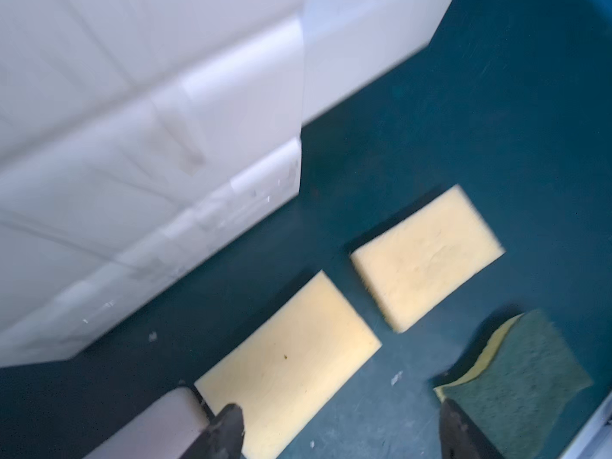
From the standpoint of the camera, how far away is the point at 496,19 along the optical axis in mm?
346

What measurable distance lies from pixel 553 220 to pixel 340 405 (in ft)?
0.88

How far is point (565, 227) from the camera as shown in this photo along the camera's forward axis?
268 millimetres

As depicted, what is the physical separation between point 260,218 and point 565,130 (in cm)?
35.1

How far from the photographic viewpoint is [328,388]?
0.20 m

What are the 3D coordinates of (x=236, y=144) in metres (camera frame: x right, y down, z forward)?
(-0.032, -0.037, 0.143)

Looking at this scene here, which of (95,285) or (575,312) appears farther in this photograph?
(575,312)

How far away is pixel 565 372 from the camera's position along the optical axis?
0.21 m

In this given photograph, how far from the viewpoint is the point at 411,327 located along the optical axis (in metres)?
0.23

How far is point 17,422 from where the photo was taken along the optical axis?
211 mm

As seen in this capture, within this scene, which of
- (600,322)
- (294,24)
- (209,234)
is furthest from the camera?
(600,322)

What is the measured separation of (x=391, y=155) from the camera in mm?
282

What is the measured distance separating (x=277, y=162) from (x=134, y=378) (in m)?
0.18

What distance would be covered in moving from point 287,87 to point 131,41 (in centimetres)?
6.4

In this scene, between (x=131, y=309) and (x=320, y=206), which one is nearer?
(x=131, y=309)

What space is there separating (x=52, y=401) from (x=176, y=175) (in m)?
0.20

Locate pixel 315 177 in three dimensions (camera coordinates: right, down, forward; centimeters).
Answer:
(1.0, -4.4, 27.1)

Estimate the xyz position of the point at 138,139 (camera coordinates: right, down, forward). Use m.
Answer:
(-0.056, -0.028, 0.107)

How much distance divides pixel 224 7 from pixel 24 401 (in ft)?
0.88

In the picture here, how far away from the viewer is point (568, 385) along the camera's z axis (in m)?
0.21

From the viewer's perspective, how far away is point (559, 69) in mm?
330

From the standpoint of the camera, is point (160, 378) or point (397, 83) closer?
point (160, 378)

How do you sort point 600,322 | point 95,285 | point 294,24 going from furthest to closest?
point 600,322 > point 95,285 > point 294,24
